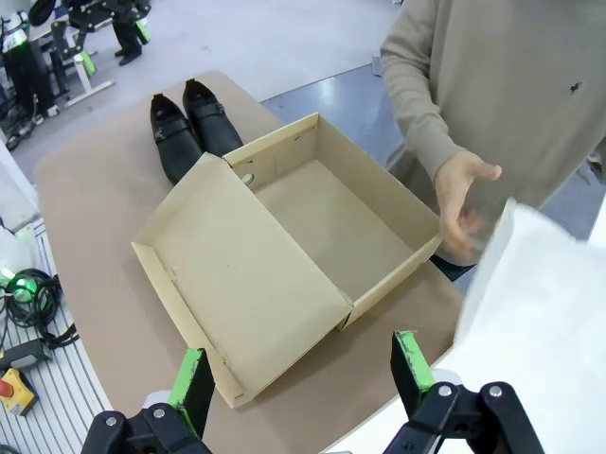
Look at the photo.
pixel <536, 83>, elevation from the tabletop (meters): 0.35
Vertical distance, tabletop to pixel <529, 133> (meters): 0.27
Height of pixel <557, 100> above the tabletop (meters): 0.34
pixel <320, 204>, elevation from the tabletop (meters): 0.00
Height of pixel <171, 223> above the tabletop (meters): 0.05
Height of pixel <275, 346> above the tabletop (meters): 0.06
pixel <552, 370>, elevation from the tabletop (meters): 0.10
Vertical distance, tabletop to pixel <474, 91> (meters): 0.28
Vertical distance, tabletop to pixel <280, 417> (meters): 0.00
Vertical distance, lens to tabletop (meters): 0.53
